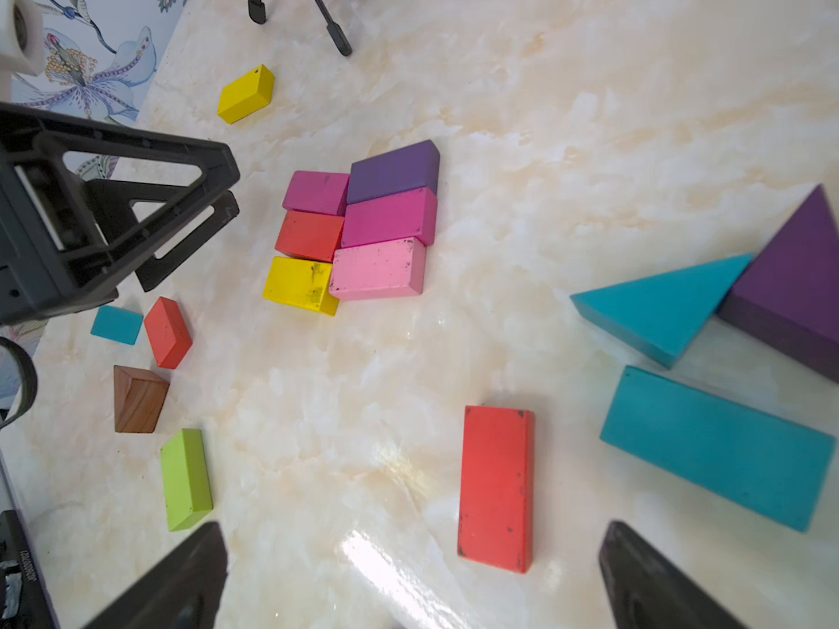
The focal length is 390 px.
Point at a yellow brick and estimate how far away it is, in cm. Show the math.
Position in the image: (296, 285)
Opposite edges: (298, 307), (310, 261)
Apparent size = √((310 − 298)² + (307 − 261)²) = 48 px
Physical size ≈ 3.0 cm
Depth = focal length × physical size ÷ apparent size = 390 × 3.0 ÷ 48 = 24.4 cm
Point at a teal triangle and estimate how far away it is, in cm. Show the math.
Position in the image: (655, 311)
Opposite edges: (660, 274), (680, 356)
Apparent size = √((680 − 660)² + (356 − 274)²) = 84 px
Physical size ≈ 2.8 cm
Depth = focal length × physical size ÷ apparent size = 390 × 2.8 ÷ 84 = 13.0 cm
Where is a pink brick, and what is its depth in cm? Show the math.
Position in the image: (376, 270)
Opposite edges: (376, 243), (380, 298)
Apparent size = √((380 − 376)² + (298 − 243)²) = 55 px
Physical size ≈ 3.2 cm
Depth = focal length × physical size ÷ apparent size = 390 × 3.2 ÷ 55 = 22.7 cm
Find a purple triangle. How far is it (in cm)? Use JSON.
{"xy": [793, 302], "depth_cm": 12.0}
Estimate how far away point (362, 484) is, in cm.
21.7
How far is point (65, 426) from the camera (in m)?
0.43
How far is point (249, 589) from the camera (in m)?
0.24
